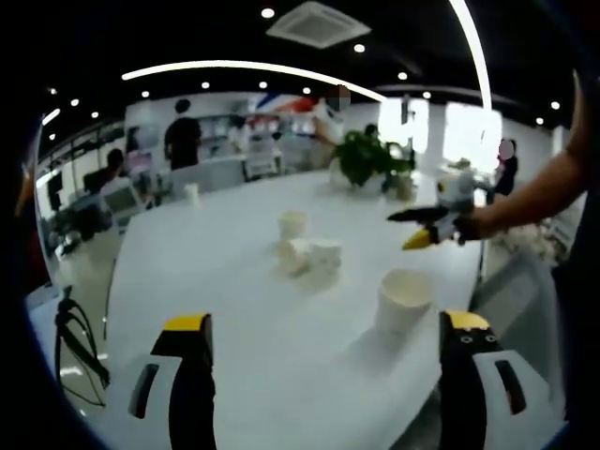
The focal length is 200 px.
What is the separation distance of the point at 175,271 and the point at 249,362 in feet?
1.006

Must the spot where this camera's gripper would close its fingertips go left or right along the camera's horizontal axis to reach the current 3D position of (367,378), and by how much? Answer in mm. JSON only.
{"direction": "right", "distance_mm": 64}

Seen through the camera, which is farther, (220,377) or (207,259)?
(207,259)

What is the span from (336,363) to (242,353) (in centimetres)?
13.1

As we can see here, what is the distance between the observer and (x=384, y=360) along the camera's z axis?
22.3cm

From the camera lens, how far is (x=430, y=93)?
14.414 feet

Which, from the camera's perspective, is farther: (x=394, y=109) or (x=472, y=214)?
(x=394, y=109)

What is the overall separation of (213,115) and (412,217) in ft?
20.106

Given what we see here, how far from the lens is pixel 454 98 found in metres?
3.969

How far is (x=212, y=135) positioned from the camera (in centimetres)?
463.9

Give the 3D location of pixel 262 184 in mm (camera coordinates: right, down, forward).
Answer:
(-350, -280, 1158)

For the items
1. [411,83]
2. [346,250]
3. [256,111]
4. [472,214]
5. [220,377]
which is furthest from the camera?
[256,111]

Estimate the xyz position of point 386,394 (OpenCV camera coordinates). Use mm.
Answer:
(83, 202, 175)

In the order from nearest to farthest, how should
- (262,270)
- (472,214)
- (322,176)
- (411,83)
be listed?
(472,214)
(262,270)
(322,176)
(411,83)

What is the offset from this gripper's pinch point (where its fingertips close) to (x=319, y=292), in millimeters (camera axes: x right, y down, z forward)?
(2, 64, 231)

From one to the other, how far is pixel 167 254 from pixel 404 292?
572mm

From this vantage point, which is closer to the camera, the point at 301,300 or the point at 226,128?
the point at 301,300

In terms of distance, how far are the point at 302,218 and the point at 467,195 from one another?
37.4 centimetres

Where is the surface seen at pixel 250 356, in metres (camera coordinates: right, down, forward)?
(-0.096, 0.176, 0.226)

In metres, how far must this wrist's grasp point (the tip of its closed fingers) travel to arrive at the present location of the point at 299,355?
0.167

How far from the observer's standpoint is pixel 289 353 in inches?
9.33

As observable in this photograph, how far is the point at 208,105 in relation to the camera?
424.1 cm

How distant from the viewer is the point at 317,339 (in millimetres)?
261

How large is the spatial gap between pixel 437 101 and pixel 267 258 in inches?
265.00

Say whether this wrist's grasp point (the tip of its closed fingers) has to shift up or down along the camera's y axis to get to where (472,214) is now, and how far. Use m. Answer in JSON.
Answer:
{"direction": "up", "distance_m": 0.081}

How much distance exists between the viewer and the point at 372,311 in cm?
31.1

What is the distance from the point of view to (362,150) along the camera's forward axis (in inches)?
33.66
